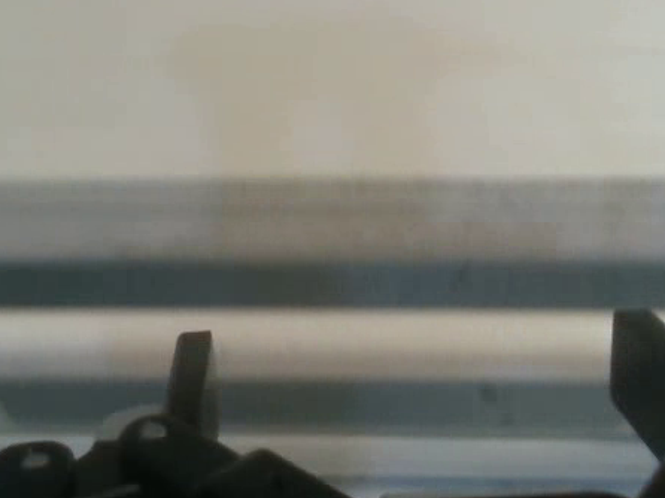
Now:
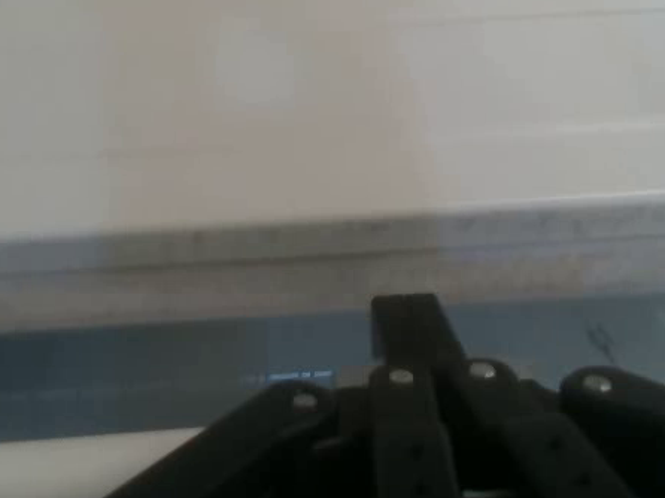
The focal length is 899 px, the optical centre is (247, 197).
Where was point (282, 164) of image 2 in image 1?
[304, 143]
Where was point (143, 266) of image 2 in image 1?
[207, 207]
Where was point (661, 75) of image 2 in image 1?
[575, 97]
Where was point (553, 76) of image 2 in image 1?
[498, 95]
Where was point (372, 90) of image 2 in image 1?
[370, 98]
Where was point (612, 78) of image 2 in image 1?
[539, 98]
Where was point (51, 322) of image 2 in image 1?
[143, 249]
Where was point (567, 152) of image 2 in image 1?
[501, 144]
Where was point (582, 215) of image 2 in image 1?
[509, 187]
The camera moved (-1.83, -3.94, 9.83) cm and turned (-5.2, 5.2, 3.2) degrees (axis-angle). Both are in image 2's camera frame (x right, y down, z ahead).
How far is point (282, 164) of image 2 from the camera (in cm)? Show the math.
Match in image 1: (304, 143)
Lens distortion: small
Corrected for the turn = (304, 143) rotated by (5.2, -5.2, -3.2) degrees = (217, 60)
Disparity in y = 60 − 164 = -104 px
Pixels from centre = 60 − 197 = -137 px
Depth = (focal length × move down − pixels from centre × move ahead) / disparity = (899 × (-3.94) − (-137) × 9.83) / (-104) = (-3542.06 − (-1346.71)) / (-104) = -2195.35 / (-104) = 21.1 cm
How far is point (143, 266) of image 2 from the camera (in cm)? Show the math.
Match in image 1: (207, 207)
Lens distortion: small
Corrected for the turn = (207, 207) rotated by (5.2, -5.2, -3.2) degrees = (123, 130)
Disparity in y = 130 − 266 = -136 px
Pixels from centre = 130 − 197 = -67 px
Depth = (focal length × move down − pixels from centre × move ahead) / disparity = (899 × (-3.94) − (-67) × 9.83) / (-136) = (-3542.06 − (-658.61)) / (-136) = -2883.45 / (-136) = 21.2 cm
